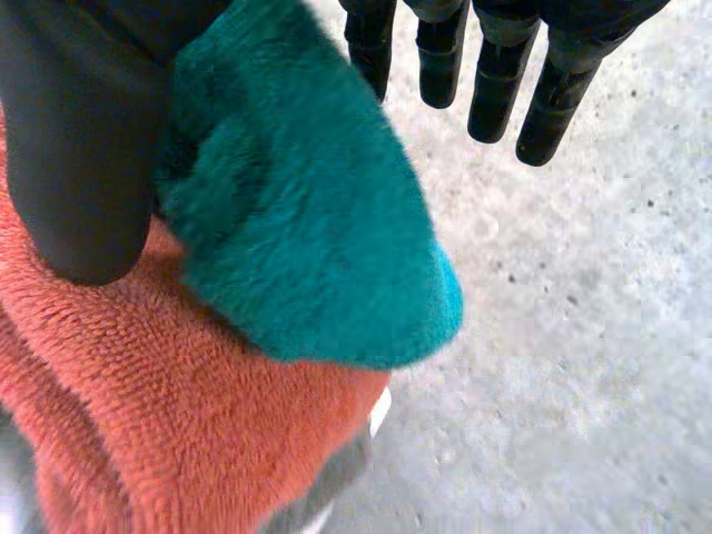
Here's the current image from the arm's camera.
Question: If I'm looking through this camera, how far away is point column 439, row 367 in cm? A rough figure will do. Answer in a sentence.
Answer: The depth is 57 cm.

Question: How far into the scene is point column 675, row 114, counting from the camera in cm? A rough figure will do. Tell me briefly.
Answer: Close to 51 cm.

Question: Quick one: depth of point column 528, row 268 in cm? A rough figure will do. Tell me briefly.
Answer: Roughly 54 cm from the viewpoint.

Question: How far away does point column 606, row 160 sit from the point where this was shot in cm? A rough figure will do. Tell me briefly.
Answer: About 52 cm from the camera.

Question: Estimate the distance from the camera to point column 569, row 363. Use cm. A rough figure will do. Tell me briefly.
Answer: Depth: 53 cm.

Question: Has point column 553, row 383 got more than 73 cm of space between it and the camera?
Answer: No.

Question: Let me check the distance from point column 698, row 275 to point column 569, row 363. Use cm. A rough figure will do. Tell me briefly.
Answer: About 17 cm.

